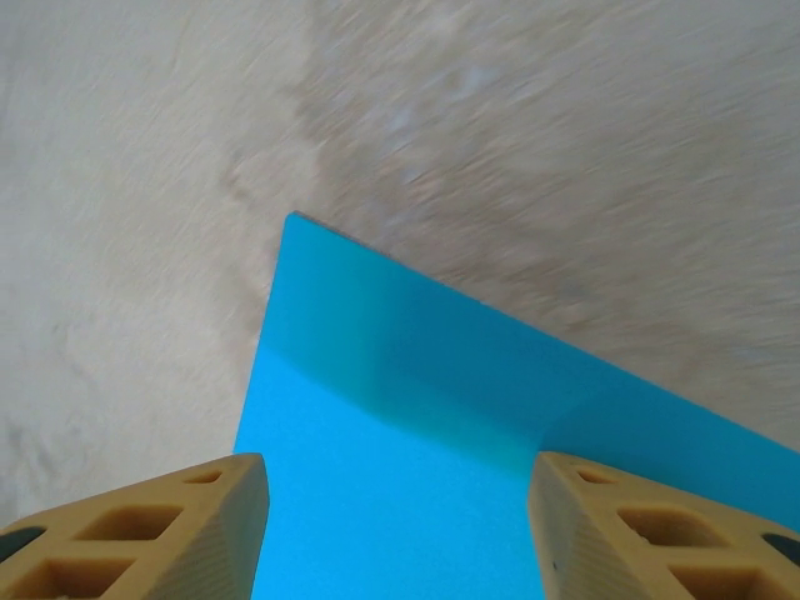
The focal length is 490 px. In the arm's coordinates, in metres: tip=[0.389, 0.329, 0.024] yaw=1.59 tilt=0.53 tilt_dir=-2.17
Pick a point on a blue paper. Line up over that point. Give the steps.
Blue paper: pixel (404, 405)
Spot straight below the gripper: (422, 450)
Gap right in the picture ~ -0.004 m
Gap up in the picture ~ 0.010 m
Picture right, in the arm's axes = (cos(yaw), sin(yaw)) = (cos(1.59), sin(1.59)) = (-0.019, 1.000)
Picture up, in the arm's axes = (-sin(yaw), cos(yaw)) = (-1.000, -0.019)
Move = gap right * picture right + gap up * picture up = -0.004 * (-0.019, 1.000) + 0.010 * (-1.000, -0.019) = (-0.010, -0.004) m
Goal = tip + move = (0.389, 0.329) + (-0.010, -0.004) = (0.379, 0.325) m
Length of the move = sqrt((-0.010)**2 + (-0.004)**2) = 0.011 m
Lined up to begin with (within 0.02 m)? 0.011 < 0.02, so yes
